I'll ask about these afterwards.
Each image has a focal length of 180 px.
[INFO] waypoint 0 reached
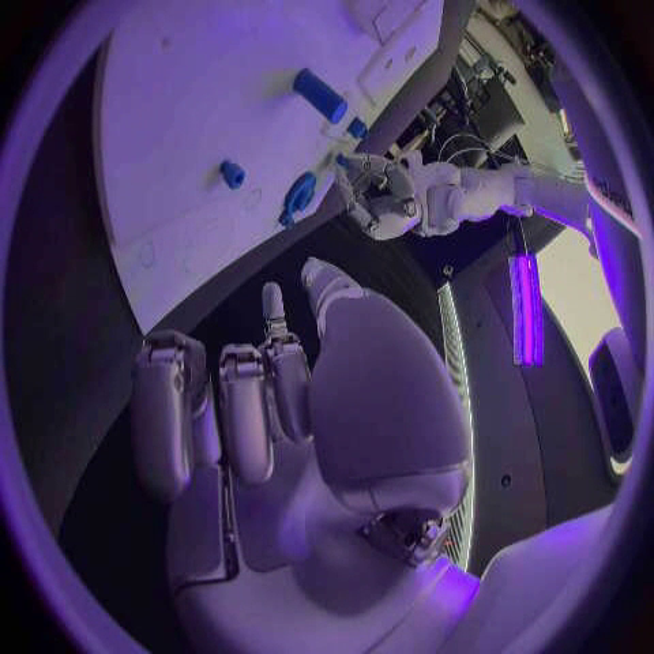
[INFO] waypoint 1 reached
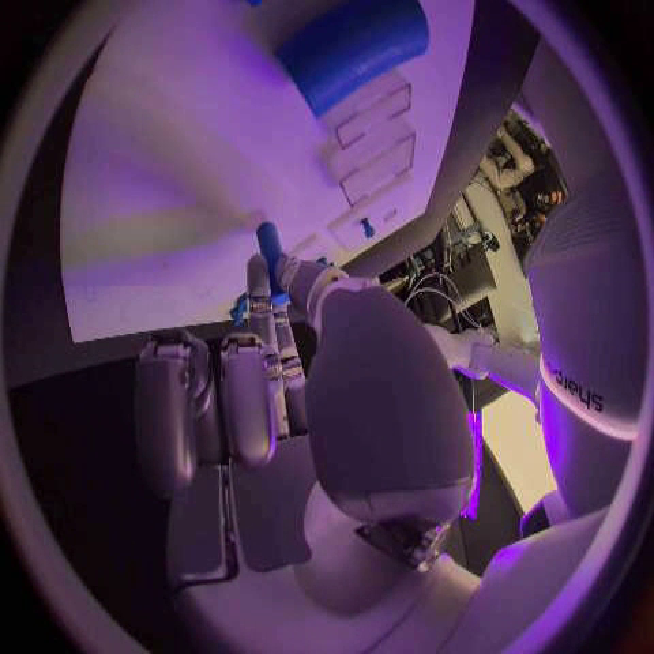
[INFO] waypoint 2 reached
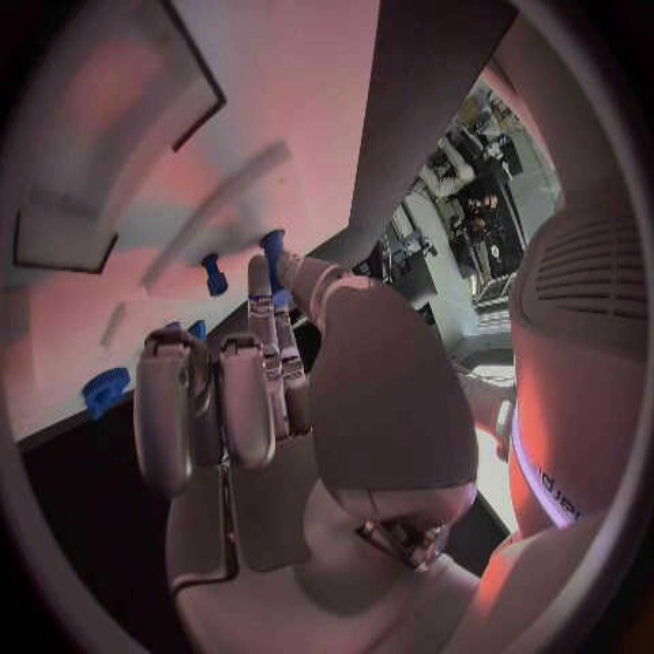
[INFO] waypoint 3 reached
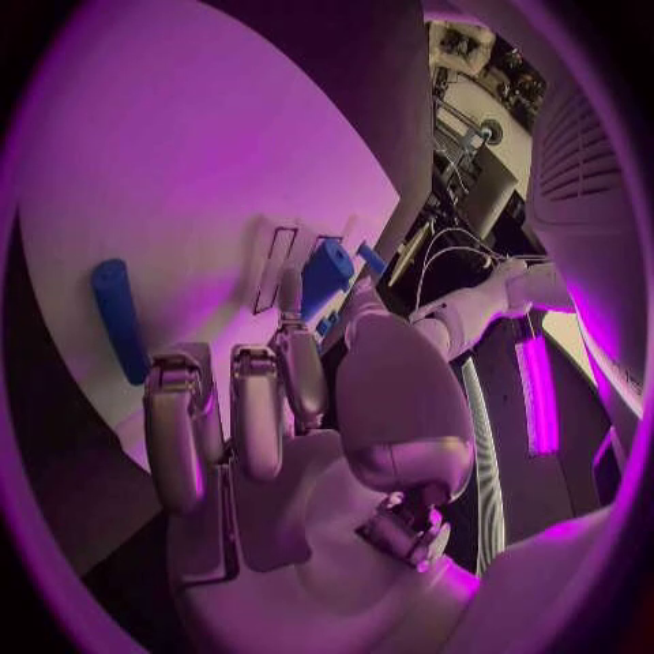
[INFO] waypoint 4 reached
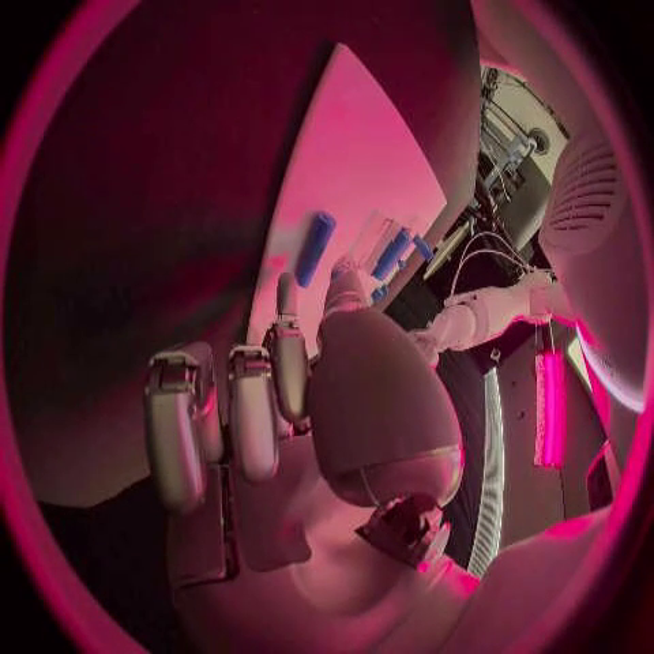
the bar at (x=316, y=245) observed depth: 4.7 inches.
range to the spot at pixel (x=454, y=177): 9.4 inches.
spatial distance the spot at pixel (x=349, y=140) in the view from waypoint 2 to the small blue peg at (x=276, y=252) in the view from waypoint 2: 3.2 inches.
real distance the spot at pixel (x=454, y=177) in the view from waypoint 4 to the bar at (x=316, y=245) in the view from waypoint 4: 12.6 inches.
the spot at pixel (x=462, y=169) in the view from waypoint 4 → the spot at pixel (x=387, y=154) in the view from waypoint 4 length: 11.0 inches.
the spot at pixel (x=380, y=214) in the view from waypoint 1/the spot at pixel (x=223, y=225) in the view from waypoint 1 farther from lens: The spot at pixel (x=380, y=214) in the view from waypoint 1.
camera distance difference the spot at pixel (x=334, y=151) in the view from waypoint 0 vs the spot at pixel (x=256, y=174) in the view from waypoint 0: 3.8 inches.
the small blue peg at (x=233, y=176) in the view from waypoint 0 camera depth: 3.9 inches.
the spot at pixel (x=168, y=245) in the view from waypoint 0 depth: 4.4 inches.
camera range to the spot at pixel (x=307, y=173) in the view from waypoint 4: 3.5 inches.
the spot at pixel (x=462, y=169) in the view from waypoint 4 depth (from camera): 9.4 inches.
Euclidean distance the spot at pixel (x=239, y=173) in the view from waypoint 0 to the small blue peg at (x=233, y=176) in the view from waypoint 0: 0.2 inches.
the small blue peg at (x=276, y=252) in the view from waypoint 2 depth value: 5.0 inches.
